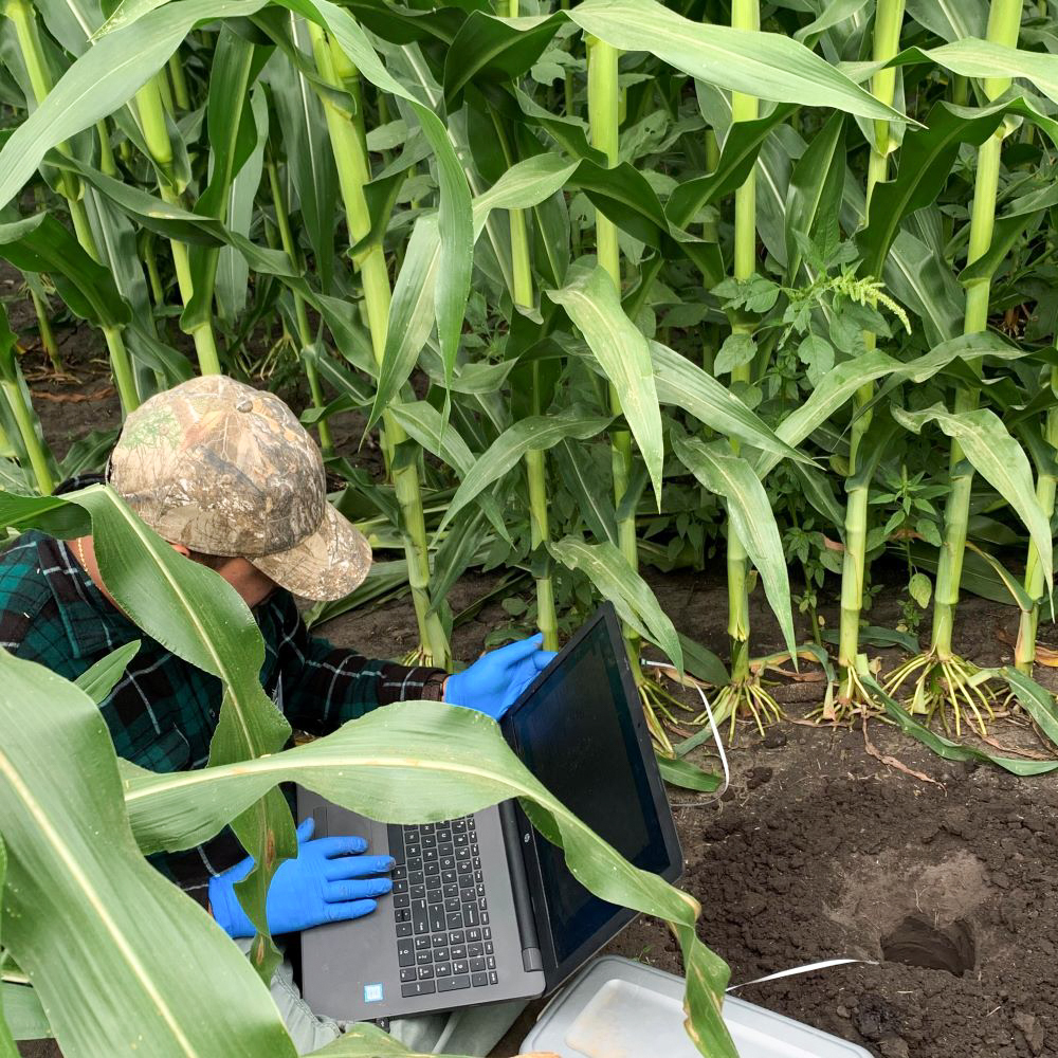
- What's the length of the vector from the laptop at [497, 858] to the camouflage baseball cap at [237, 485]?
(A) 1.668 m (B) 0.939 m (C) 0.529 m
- C
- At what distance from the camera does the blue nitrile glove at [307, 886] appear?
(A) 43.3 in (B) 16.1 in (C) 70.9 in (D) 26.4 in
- C
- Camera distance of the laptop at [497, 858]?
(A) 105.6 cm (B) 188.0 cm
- B
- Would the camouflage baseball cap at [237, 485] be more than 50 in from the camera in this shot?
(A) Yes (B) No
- A
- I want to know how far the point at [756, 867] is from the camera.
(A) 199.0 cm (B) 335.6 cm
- A
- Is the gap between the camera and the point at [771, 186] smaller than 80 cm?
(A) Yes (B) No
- B
